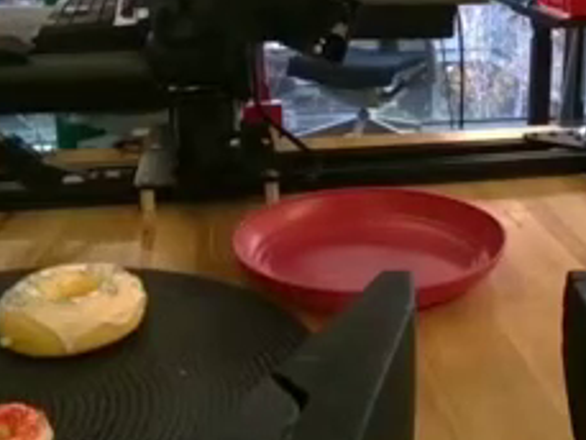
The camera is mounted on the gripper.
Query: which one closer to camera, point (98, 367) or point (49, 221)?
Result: For point (98, 367) versus point (49, 221), closer to the camera is point (98, 367).
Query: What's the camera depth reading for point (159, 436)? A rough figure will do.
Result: Looking through the camera, point (159, 436) is about 17 inches away.
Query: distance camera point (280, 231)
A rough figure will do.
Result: As far as I can tell, point (280, 231) is 26 inches from the camera.
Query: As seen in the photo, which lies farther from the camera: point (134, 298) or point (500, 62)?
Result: As for point (134, 298) and point (500, 62), the farther away is point (500, 62).
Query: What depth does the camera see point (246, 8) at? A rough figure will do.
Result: The z-distance from the camera to point (246, 8) is 22 inches.
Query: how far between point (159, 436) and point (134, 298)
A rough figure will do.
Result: From point (159, 436) to point (134, 298) it is 5 inches.
